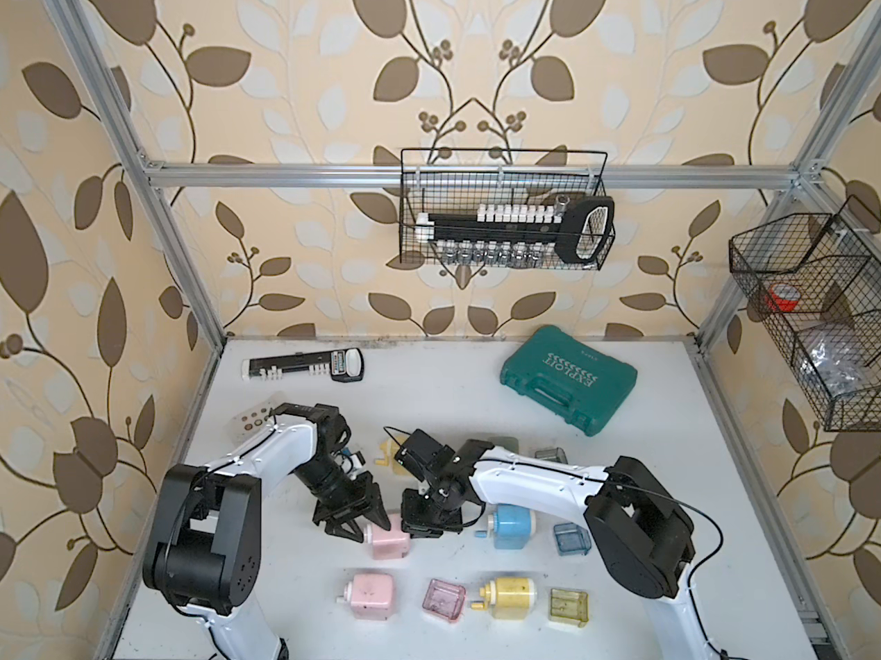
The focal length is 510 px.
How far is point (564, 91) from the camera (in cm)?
83.5
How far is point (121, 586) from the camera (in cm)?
91.2
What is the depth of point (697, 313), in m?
1.204
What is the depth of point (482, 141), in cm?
90.1
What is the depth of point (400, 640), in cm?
82.2
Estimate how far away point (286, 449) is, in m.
0.608
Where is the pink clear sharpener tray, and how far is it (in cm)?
(440, 597), 85.4 cm
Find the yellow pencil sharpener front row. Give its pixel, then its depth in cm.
(509, 597), 77.6 cm
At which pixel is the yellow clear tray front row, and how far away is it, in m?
(567, 604), 0.848 m
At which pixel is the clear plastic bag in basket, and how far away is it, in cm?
(834, 361), 71.2 cm
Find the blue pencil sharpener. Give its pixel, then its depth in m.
(514, 526), 0.848 m
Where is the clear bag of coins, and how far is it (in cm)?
(244, 424), 103.7 cm
